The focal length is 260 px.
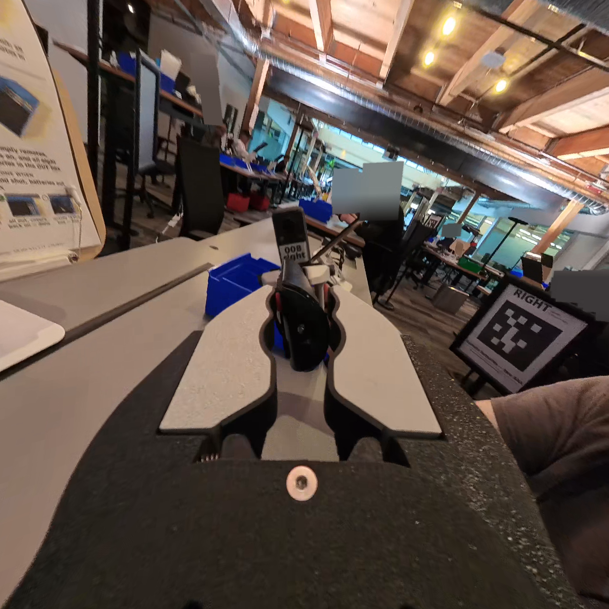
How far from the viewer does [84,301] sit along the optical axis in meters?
0.45

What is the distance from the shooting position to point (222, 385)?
7.3cm

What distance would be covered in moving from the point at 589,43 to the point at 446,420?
195.76 inches

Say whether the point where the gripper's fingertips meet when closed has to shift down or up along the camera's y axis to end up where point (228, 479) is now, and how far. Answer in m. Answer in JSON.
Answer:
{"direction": "down", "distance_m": 0.042}

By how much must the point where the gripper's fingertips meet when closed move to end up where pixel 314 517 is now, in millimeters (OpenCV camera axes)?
(3, 45, -99)

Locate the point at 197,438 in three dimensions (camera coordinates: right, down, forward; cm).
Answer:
(-2.5, 3.2, 6.0)

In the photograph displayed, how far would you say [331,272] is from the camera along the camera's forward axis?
11.81 inches

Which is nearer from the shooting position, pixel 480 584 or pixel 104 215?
pixel 480 584

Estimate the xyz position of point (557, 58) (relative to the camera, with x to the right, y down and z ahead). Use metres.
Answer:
(3.154, -3.063, 3.182)

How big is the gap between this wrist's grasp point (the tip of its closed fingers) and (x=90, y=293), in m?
0.52

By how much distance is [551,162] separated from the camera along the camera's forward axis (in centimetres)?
471.4

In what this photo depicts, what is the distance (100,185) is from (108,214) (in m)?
1.16

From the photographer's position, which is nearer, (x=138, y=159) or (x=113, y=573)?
(x=113, y=573)

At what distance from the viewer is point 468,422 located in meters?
0.07

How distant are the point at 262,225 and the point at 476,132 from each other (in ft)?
17.55

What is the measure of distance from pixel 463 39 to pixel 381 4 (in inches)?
49.44

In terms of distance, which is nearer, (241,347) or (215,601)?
(215,601)

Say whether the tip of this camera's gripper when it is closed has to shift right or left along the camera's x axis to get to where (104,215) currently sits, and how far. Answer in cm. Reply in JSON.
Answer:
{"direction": "left", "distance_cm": 177.6}

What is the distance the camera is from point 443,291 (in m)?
4.11

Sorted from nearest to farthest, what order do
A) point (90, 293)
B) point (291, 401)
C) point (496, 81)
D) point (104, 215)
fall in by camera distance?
point (291, 401)
point (90, 293)
point (104, 215)
point (496, 81)

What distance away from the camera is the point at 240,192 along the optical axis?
16.349 feet

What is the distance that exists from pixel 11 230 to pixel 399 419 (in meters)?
0.40

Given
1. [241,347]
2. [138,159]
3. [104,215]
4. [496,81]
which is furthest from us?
[496,81]

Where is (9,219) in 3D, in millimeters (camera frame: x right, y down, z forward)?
(-307, -88, 265)

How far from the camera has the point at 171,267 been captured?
67.8 cm

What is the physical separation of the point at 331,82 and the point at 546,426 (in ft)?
20.66

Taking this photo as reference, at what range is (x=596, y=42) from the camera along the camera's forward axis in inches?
107.14
